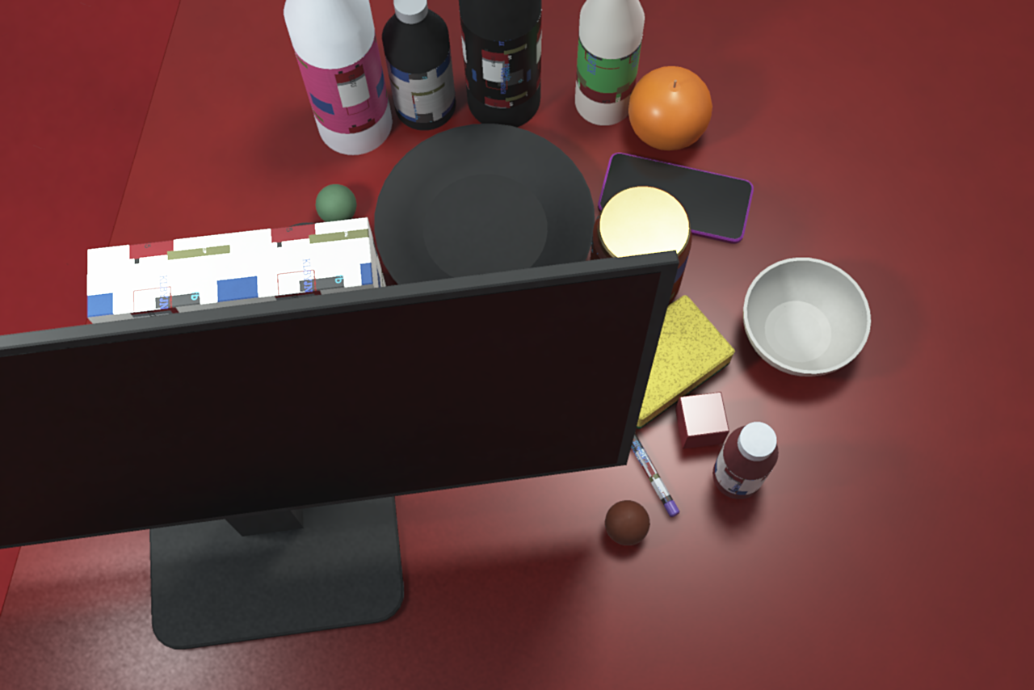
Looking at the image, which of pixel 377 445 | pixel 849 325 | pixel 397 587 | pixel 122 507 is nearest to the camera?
pixel 377 445

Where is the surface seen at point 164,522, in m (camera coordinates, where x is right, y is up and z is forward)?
(-0.281, -0.141, 0.964)

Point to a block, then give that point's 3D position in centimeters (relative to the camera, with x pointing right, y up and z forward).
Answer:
[702,420], at (16.6, -6.8, 108.2)

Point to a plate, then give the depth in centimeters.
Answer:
(482, 206), 120.4 centimeters

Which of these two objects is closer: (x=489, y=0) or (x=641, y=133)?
(x=489, y=0)

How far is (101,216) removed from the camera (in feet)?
6.896

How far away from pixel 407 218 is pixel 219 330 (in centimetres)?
56.8

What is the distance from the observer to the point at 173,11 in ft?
7.418

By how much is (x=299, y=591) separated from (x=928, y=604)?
0.550m

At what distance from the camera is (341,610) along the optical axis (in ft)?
3.450

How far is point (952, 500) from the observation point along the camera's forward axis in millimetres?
1092

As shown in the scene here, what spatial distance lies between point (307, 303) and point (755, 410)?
1.969 feet

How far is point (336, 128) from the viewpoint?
46.80 inches

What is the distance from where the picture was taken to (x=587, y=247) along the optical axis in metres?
1.162

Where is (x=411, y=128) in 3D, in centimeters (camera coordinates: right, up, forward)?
(-10.8, 22.3, 124.3)

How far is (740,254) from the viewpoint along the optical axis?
118.5 centimetres

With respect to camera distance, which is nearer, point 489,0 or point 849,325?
point 489,0

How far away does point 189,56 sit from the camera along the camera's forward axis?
127.9cm

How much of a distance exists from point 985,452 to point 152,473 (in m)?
0.732
